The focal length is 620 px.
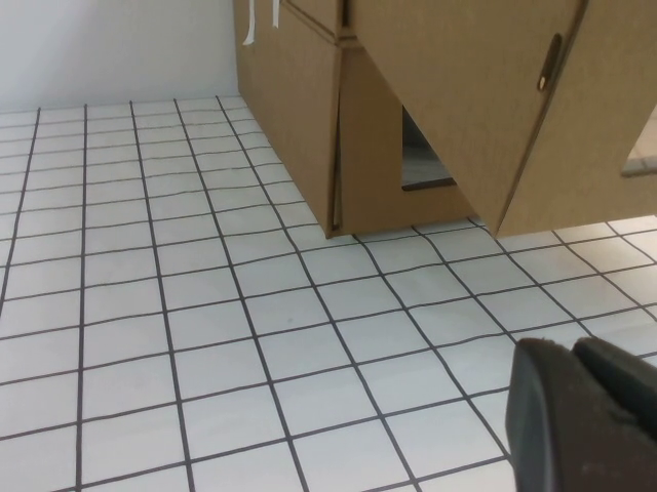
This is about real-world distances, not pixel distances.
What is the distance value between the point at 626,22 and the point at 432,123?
0.10m

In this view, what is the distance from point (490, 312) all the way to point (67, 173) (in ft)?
1.20

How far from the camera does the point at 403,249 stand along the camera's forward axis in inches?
17.41

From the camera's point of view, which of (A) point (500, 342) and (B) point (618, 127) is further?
(A) point (500, 342)

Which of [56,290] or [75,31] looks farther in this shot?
[75,31]

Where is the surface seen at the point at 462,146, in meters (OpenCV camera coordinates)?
(0.060, -0.046, 0.267)

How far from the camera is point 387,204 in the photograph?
0.44 m

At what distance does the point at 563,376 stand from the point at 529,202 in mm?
156

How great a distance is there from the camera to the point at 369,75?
39.0 centimetres

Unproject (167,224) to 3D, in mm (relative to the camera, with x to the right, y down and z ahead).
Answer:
(-115, -22, 463)

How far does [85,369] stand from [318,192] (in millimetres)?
203

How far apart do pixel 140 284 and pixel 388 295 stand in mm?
159

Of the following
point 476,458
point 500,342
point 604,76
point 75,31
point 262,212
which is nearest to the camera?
point 604,76

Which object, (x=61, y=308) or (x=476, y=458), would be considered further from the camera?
(x=61, y=308)

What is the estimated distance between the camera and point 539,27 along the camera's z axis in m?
0.21

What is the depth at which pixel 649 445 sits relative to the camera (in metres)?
0.08

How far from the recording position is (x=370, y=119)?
406 millimetres

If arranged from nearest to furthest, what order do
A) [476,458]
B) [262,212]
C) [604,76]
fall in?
[604,76], [476,458], [262,212]

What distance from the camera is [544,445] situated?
0.08 meters

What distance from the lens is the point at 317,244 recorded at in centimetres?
44.6

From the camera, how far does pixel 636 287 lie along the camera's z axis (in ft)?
1.35

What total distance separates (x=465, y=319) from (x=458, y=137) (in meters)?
0.14

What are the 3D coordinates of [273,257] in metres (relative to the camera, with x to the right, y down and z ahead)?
(-0.034, 0.002, 0.430)
